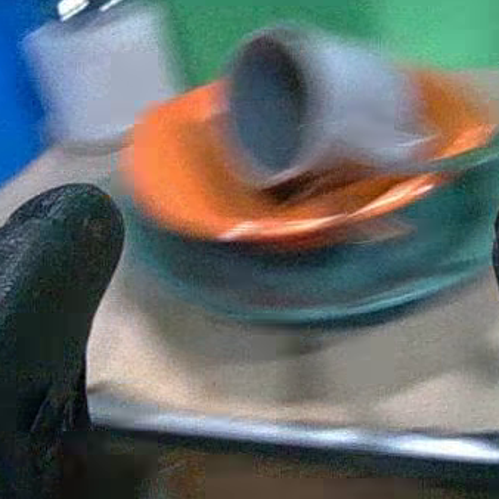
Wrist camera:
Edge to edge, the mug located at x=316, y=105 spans 6.7 cm.
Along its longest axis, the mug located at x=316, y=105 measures 9.7 cm.
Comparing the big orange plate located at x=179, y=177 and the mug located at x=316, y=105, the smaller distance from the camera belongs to the mug.
